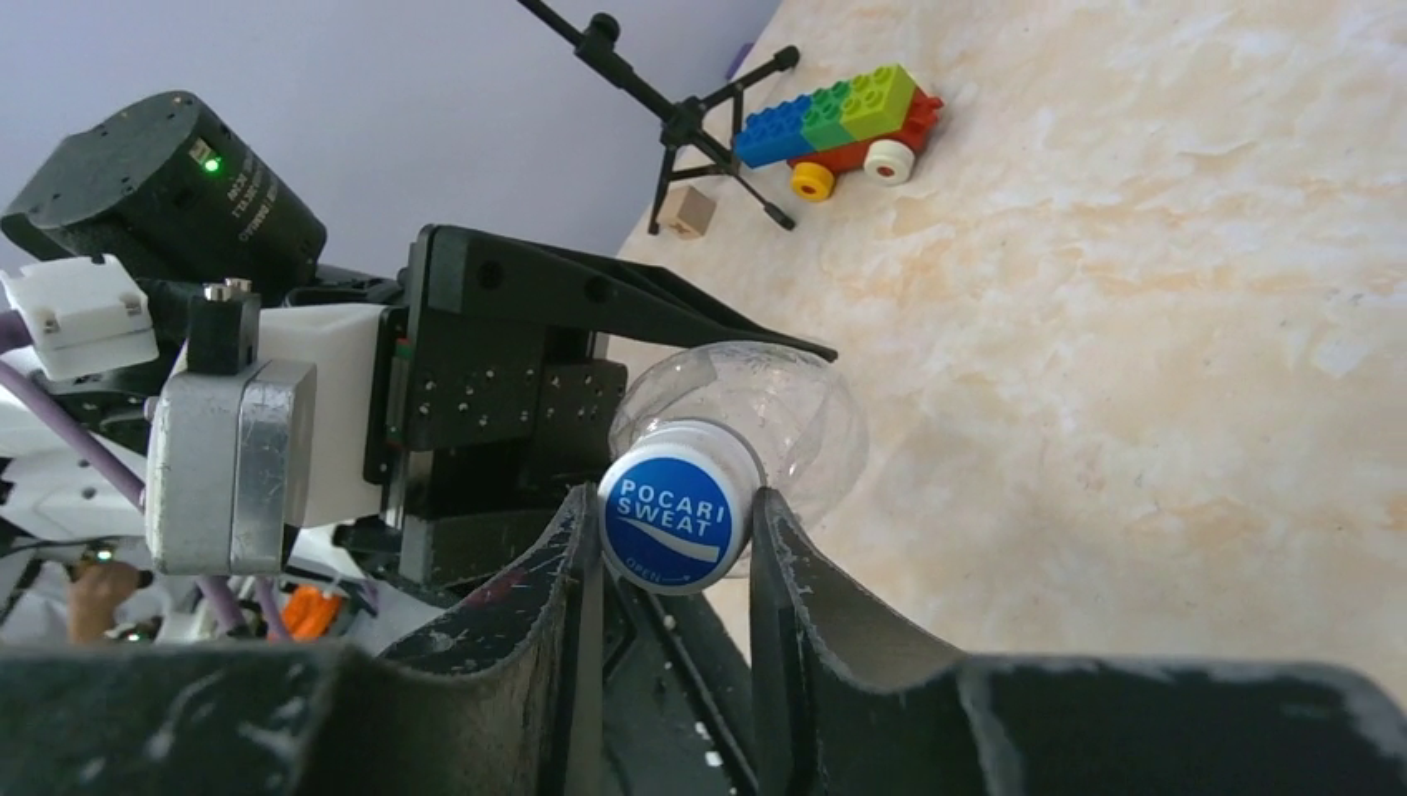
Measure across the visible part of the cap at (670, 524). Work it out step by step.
True size ~ 3.4 cm
Endpoints: (652, 592), (698, 422)
Apparent size = sqrt((698 - 652)**2 + (592 - 422)**2) = 176 px
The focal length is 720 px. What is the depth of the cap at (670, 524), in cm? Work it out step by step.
Distance from the camera = focal length * true size / apparent size = 720 * 3.4 / 176 = 13.9 cm
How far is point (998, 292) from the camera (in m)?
0.343
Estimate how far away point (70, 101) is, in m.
0.522
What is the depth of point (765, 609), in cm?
9.7
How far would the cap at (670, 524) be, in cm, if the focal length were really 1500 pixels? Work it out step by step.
Distance from the camera = focal length * true size / apparent size = 1500 * 3.4 / 176 = 29.0 cm
